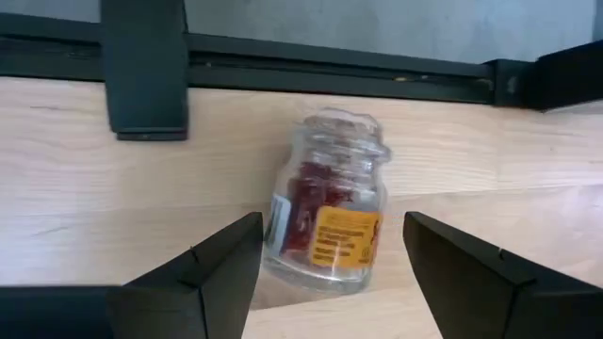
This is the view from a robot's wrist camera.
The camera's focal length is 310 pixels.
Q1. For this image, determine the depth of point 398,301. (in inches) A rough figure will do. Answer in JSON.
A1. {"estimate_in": 6}

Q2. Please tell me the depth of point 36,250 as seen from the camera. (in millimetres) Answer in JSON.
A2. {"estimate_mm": 104}

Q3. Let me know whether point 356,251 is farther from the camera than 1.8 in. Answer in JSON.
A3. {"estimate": true}

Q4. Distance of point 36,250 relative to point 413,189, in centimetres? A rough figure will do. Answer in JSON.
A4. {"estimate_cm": 15}

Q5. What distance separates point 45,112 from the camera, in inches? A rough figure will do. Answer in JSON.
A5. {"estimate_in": 4}

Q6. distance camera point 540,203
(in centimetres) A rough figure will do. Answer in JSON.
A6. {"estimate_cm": 18}

